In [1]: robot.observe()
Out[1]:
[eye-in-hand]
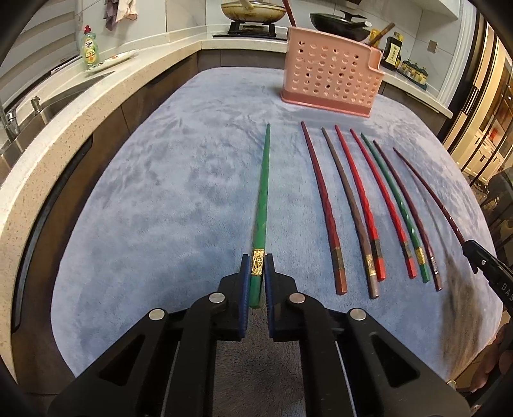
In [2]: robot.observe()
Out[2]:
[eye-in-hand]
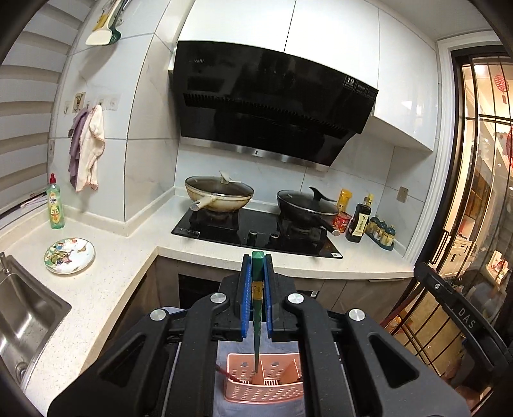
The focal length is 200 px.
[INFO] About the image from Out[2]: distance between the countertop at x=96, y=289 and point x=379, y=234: 1418 millimetres.
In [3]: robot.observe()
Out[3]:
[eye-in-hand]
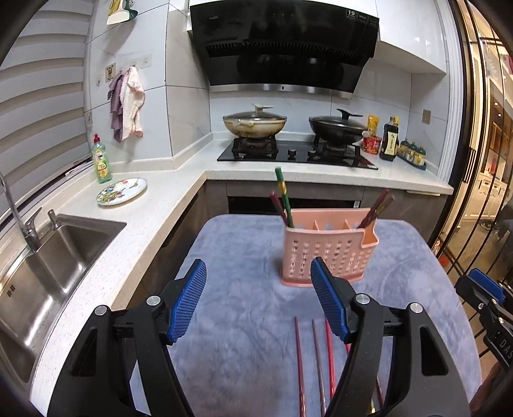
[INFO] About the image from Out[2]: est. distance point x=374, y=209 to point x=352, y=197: 243 millimetres.
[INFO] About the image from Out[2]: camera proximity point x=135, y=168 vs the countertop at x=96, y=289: The countertop at x=96, y=289.
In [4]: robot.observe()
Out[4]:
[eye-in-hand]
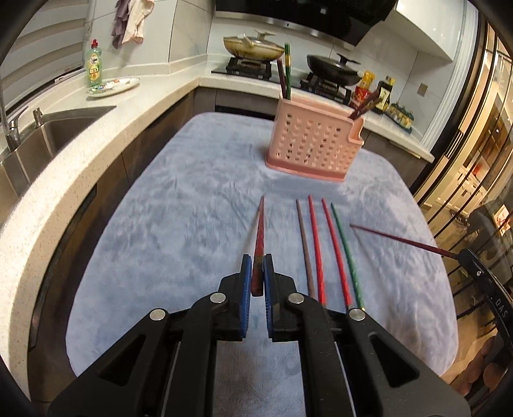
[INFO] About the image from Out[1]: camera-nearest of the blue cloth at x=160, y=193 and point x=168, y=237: Point x=168, y=237.
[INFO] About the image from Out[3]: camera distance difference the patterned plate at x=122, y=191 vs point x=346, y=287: 500 millimetres.
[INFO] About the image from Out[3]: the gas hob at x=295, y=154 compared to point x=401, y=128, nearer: The gas hob at x=295, y=154.
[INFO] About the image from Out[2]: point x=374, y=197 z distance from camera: 1271 millimetres.
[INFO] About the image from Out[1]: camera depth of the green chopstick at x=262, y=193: 184 millimetres.
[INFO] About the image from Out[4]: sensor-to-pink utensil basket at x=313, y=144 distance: 350 millimetres.
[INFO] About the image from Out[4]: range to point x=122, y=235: 229 millimetres.
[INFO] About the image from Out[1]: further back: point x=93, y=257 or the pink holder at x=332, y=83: The pink holder at x=332, y=83.
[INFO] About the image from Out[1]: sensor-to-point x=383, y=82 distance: 599 millimetres.
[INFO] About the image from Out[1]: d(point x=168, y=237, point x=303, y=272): 114 millimetres.
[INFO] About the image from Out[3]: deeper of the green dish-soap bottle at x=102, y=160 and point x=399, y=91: Point x=399, y=91.
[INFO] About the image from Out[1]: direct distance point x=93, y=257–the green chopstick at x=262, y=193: 177 millimetres.
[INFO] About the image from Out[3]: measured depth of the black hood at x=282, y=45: 724 millimetres.
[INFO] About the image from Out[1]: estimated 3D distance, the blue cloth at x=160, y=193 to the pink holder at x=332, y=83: 314 millimetres.
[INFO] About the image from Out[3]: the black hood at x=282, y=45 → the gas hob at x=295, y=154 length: 580 millimetres.
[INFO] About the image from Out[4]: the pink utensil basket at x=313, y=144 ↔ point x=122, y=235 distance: 358 millimetres.
